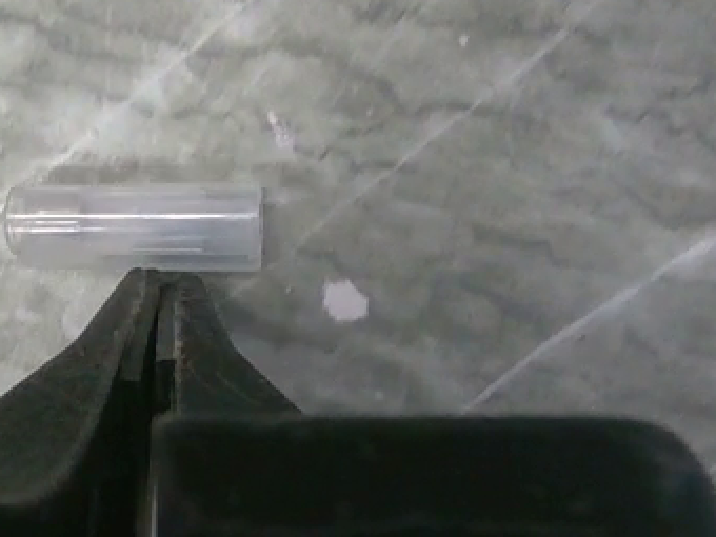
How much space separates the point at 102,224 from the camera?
146 millimetres

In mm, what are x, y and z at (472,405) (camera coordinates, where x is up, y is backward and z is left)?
(-22, -160, -18)

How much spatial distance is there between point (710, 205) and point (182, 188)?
82mm

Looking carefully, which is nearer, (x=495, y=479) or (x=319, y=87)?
(x=495, y=479)

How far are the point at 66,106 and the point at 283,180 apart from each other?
0.121 ft

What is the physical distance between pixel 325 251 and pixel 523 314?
3.3 cm

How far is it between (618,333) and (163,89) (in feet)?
0.271

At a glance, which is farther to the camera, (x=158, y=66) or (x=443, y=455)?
(x=158, y=66)

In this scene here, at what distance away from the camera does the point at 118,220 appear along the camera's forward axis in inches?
5.76

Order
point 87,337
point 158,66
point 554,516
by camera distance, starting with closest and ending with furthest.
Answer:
1. point 554,516
2. point 87,337
3. point 158,66

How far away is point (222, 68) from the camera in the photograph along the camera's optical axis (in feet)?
0.457

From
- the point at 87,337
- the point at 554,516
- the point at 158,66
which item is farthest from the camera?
the point at 158,66

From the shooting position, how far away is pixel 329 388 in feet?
0.517

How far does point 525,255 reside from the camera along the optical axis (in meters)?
0.152

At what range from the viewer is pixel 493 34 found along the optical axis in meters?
0.140

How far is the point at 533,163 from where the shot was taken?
147mm

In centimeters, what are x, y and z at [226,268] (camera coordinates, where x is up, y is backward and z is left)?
(0.0, -15.0, 2.2)

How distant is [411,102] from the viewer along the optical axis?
14.3cm

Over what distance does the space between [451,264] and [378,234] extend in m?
0.013

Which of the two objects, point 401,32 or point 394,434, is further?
point 401,32

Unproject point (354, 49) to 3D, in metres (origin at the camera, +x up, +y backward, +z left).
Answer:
(0.034, -0.140, 0.001)

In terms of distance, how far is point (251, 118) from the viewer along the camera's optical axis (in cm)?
14.2

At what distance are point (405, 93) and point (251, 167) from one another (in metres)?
0.027
